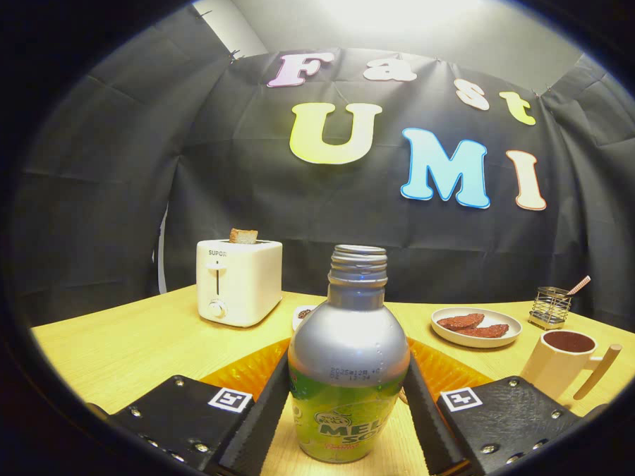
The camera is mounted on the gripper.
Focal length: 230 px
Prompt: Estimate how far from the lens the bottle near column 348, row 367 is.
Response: about 0.082 metres

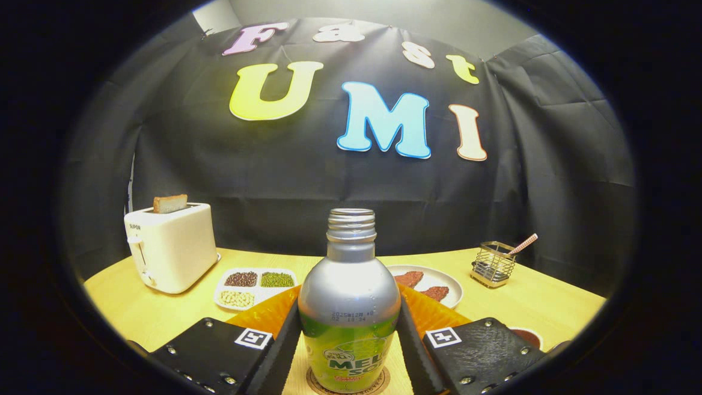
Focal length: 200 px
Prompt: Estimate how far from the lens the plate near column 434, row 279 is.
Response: about 0.331 metres

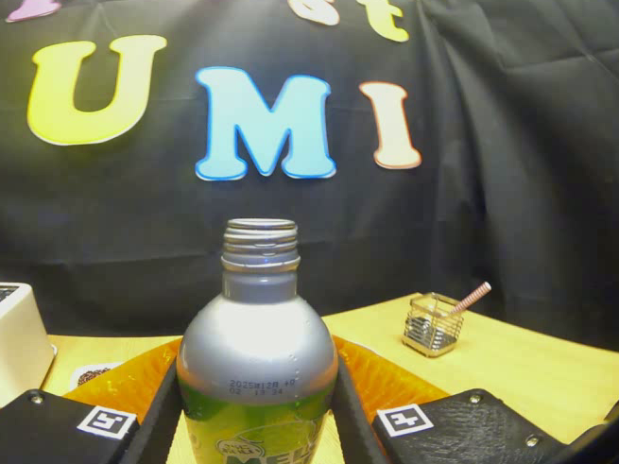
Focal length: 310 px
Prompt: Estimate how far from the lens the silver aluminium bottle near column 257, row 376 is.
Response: about 0.089 metres

